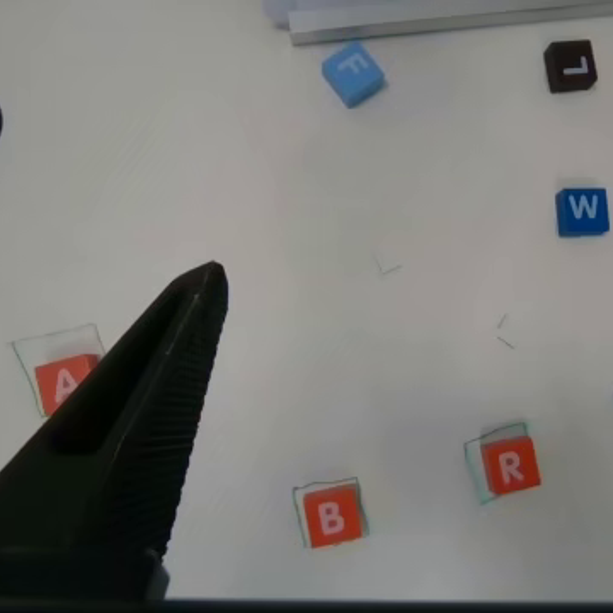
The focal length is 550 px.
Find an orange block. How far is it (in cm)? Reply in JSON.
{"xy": [511, 469], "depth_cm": 33.2}
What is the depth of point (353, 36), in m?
0.369
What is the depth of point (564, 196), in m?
0.361
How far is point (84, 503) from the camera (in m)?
0.070
